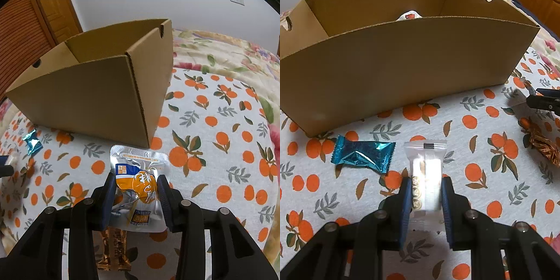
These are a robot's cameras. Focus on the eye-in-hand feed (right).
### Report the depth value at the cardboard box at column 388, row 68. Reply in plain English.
The scene depth at the cardboard box at column 388, row 68 is 14 centimeters.

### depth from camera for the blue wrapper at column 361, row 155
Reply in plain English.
The distance between the lens and the blue wrapper at column 361, row 155 is 17 centimeters.

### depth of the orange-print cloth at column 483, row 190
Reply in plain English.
Relative to the camera, the orange-print cloth at column 483, row 190 sits at a depth of 17 centimeters.

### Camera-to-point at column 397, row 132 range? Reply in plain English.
The point at column 397, row 132 is at a depth of 20 centimeters.

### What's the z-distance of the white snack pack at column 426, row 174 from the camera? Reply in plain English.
Judging by eye, the white snack pack at column 426, row 174 is 12 centimeters from the camera.

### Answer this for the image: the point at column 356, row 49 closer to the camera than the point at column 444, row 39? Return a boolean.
True

